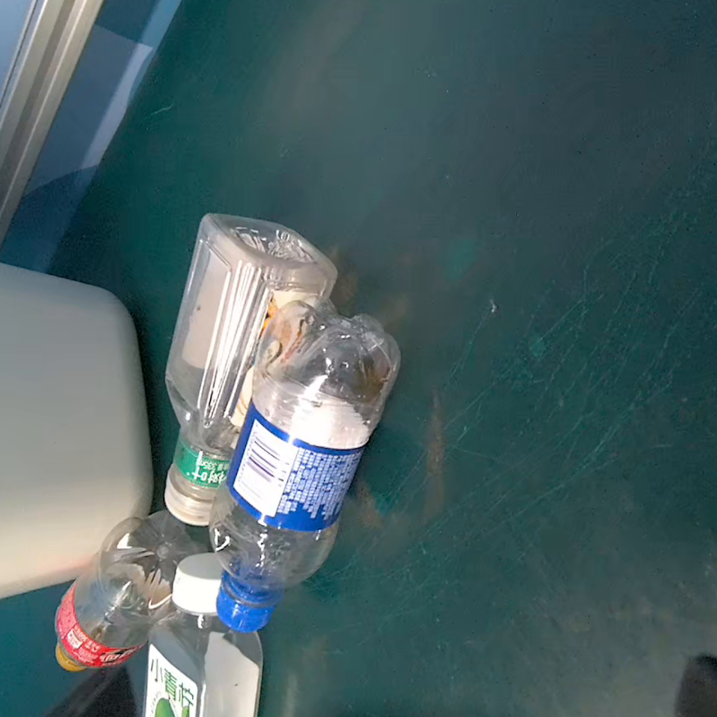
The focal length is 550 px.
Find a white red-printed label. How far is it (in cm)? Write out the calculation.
Pixel: (85, 650)
Endpoints: (58, 608), (119, 664)
Size in the image = sqrt((119 - 58)^2 + (664 - 608)^2) = 83 px
Real size ≈ 5.1 cm
Depth = focal length * real size / size in the image = 550 * 5.1 / 83 = 33.8 cm
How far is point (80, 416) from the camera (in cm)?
35.7
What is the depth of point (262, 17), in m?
0.345
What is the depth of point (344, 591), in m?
0.277
